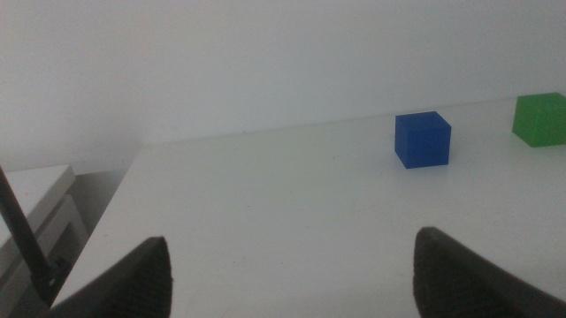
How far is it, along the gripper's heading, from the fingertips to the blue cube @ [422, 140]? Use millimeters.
About 349 mm along the axis.

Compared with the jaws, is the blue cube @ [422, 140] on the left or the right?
The answer is right.

